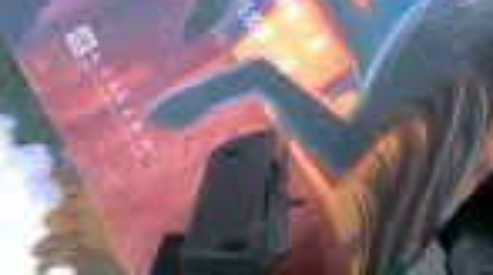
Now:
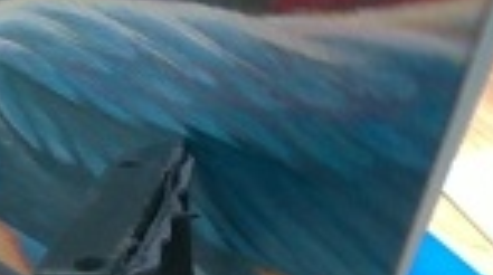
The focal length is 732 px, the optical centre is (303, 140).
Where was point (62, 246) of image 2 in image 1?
on the gripper
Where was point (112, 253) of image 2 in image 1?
on the gripper
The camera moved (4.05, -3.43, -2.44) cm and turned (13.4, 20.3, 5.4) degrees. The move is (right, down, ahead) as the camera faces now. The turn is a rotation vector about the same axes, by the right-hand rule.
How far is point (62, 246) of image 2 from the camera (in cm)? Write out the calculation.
In image 1: it moves with the camera, so can't triangulate
Depth ≈ 7.1 cm
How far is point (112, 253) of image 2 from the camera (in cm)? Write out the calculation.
In image 1: it moves with the camera, so can't triangulate
Depth ≈ 6.9 cm
